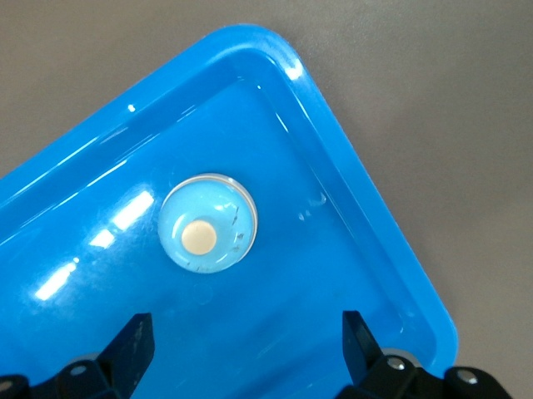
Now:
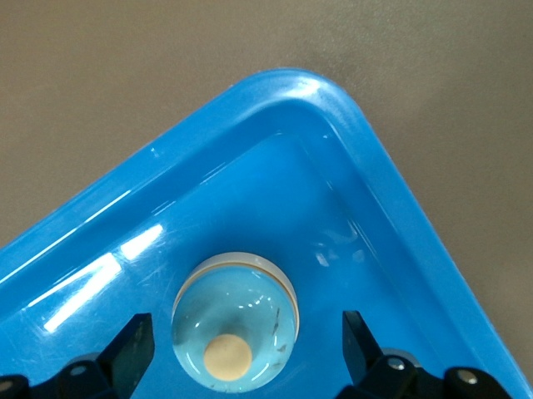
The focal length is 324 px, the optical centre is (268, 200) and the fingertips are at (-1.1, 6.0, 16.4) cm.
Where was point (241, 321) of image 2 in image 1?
[210, 213]
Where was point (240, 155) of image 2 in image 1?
[212, 96]
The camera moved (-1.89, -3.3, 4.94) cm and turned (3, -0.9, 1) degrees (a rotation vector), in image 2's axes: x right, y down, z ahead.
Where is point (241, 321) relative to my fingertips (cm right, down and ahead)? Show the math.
Match in image 1: (210, 213)
Lens distortion: small
Without the rotation = (210, 213) rotated by (-3, 0.9, -1) degrees = (215, 231)
Disparity in y = 231 - 321 = -90 px
Pixels from centre = 231 - 200 = 31 px
Depth = (focal length × move down - pixels from centre × move ahead) / disparity = (324 × (-3.3) - 31 × 4.94) / (-90) = (-1069.2 - 153.14) / (-90) = -1222.34 / (-90) = 13.6 cm
Right of the camera = (x - centre x) × depth / focal length = (241 - 268) × 13.6 / 324 = -1.1 cm
Down from the camera = (y - centre y) × depth / focal length = (321 - 200) × 13.6 / 324 = 5.1 cm
Offset = (right, down, depth) - fingertips = (-1.1, 5.1, 13.6) - (-1.1, 6.0, 16.4) = (0.0, -0.9, -2.8) cm
Is that point where the fingertips would close? maybe
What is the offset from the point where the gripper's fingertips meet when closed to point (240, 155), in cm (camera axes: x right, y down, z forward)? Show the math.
Match in image 1: (212, 96)
Lens distortion: small
Without the rotation = (212, 96) rotated by (-3, 0.9, -1) degrees = (216, 116)
Disparity in y = 116 - 155 = -39 px
Pixels from centre = 116 - 200 = -84 px
Depth = (focal length × move down - pixels from centre × move ahead) / disparity = (324 × (-3.3) - (-84) × 4.94) / (-39) = (-1069.2 - (-414.96)) / (-39) = -654.24 / (-39) = 16.8 cm
Right of the camera = (x - centre x) × depth / focal length = (240 - 268) × 16.8 / 324 = -1.5 cm
Down from the camera = (y - centre y) × depth / focal length = (155 - 200) × 16.8 / 324 = -2.3 cm
Offset = (right, down, depth) - fingertips = (-1.5, -2.3, 16.8) - (-1.1, 6.0, 16.4) = (-0.4, -8.3, 0.4) cm
Is that point where the fingertips would close? no
